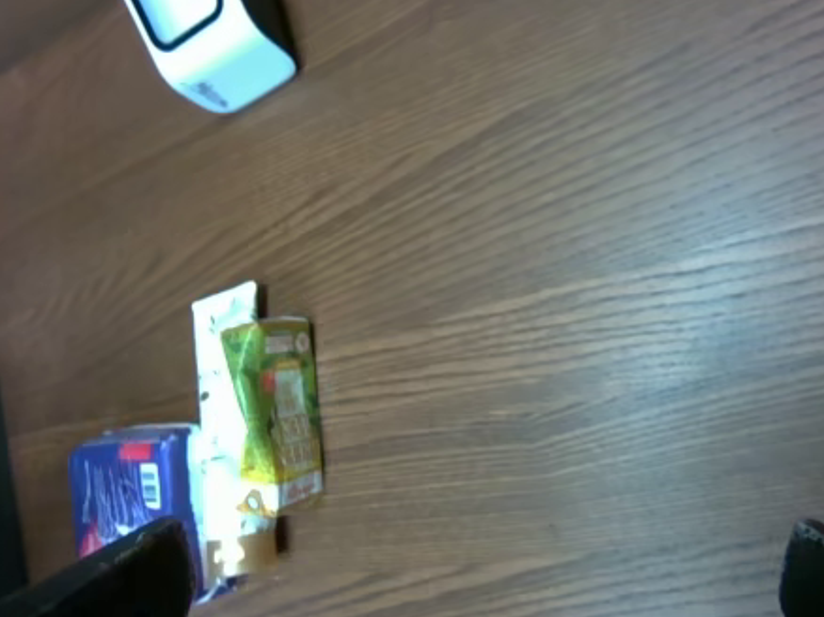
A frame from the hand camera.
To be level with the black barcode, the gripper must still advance 0.292m.
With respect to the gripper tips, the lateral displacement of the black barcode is 0.251m to the left.
